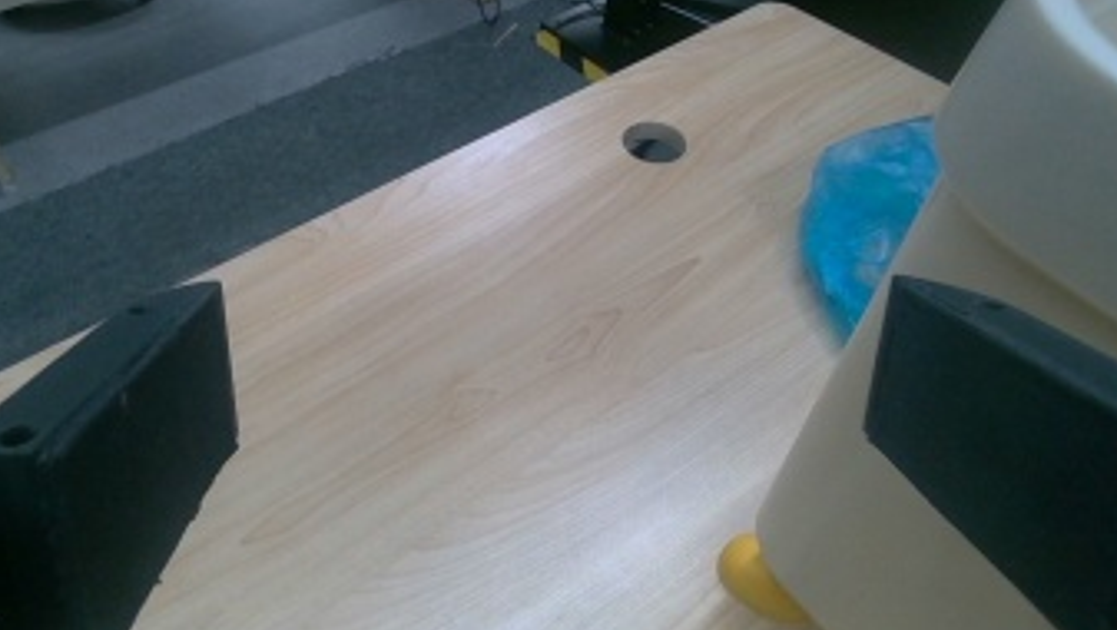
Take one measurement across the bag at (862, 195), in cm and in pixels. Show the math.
Real size ≈ 12.3 cm
Edges: (813, 287), (904, 121)
Apparent size = √((904 − 813)² + (287 − 121)²) = 189 px
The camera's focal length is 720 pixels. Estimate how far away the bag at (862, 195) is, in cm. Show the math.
Distance = focal length × real size ÷ apparent size = 720 × 12.3 ÷ 189 = 46.9 cm
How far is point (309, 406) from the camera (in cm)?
41.3
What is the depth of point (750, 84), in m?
0.603
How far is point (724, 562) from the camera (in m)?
0.347
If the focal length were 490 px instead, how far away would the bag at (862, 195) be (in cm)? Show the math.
Distance = focal length × real size ÷ apparent size = 490 × 12.3 ÷ 189 = 31.9 cm
